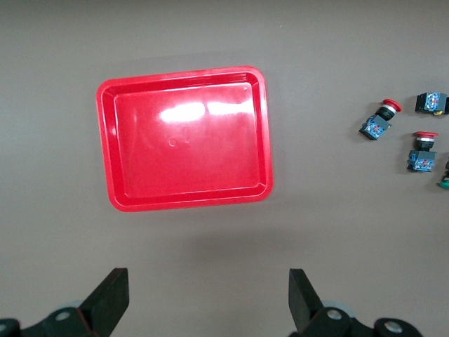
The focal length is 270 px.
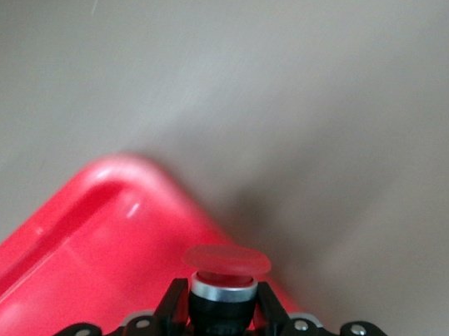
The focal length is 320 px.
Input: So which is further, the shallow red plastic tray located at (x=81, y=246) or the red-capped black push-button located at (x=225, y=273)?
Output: The shallow red plastic tray.
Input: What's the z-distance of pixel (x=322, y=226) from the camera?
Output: 0.241 m.
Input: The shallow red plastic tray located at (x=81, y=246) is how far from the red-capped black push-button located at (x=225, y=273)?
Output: 0.141 m.
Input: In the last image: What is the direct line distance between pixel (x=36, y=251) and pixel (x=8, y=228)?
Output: 0.035 m.
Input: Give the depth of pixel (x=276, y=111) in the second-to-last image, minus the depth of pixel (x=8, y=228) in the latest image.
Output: 0.320 m.
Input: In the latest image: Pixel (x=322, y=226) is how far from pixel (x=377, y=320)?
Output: 0.093 m.
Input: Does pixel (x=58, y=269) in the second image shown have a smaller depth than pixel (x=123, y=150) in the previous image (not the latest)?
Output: Yes.
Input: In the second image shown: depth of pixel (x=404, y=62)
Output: 0.233 m.
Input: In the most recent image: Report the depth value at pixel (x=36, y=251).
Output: 0.213 m.
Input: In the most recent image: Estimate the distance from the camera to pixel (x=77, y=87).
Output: 0.224 m.
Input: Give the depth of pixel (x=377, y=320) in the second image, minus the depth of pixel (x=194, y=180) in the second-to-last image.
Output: -0.312 m.
